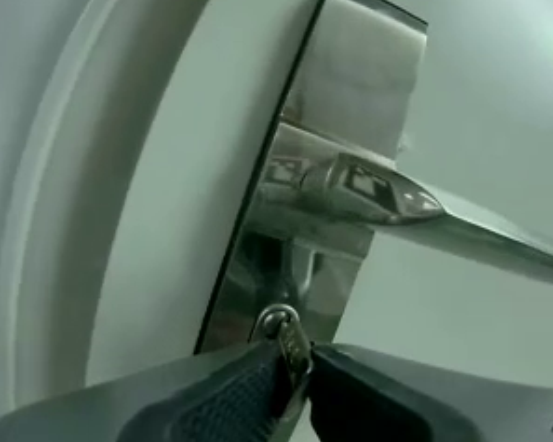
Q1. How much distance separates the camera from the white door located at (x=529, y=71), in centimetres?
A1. 15.1 cm

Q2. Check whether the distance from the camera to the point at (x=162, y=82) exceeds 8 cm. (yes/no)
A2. yes

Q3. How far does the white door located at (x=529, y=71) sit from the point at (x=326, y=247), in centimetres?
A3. 20.9 cm

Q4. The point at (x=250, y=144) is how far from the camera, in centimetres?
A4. 13.5 cm

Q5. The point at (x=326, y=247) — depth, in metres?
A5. 0.134 m

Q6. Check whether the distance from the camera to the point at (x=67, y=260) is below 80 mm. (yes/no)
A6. no

